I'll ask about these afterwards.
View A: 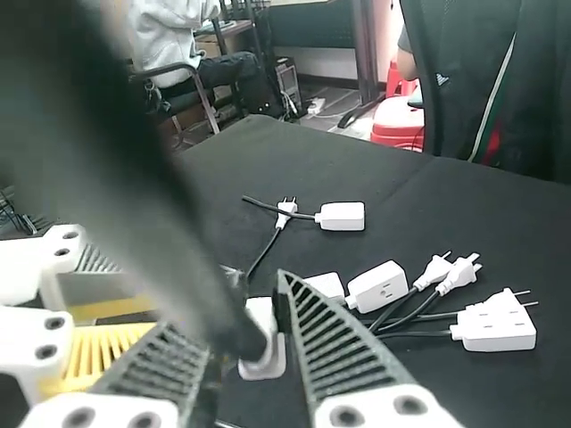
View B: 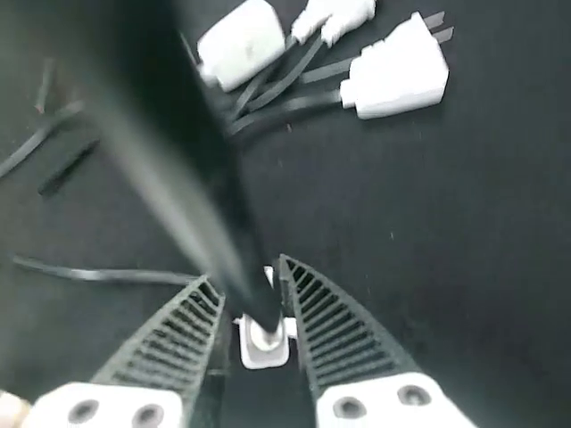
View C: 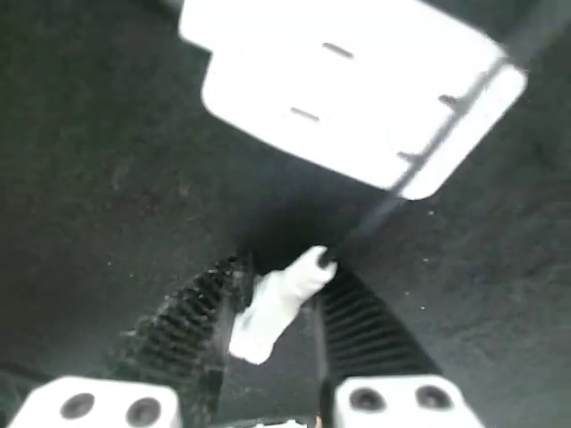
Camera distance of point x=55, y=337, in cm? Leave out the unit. 14.6
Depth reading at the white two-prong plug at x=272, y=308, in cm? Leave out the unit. 11.5
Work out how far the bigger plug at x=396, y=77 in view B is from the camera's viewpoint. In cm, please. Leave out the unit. 21.5
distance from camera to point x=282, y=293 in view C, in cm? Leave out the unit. 11.2
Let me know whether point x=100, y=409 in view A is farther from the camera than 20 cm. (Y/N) N
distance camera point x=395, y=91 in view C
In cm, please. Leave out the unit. 8.3
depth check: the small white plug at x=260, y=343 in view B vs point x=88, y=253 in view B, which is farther point x=88, y=253 in view B
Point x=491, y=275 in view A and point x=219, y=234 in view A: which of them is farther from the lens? point x=219, y=234 in view A
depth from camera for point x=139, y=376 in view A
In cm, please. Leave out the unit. 8.6
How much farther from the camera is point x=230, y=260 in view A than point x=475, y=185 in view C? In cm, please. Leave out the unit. 33.8
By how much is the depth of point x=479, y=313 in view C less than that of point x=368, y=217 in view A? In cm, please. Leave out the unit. 31.7
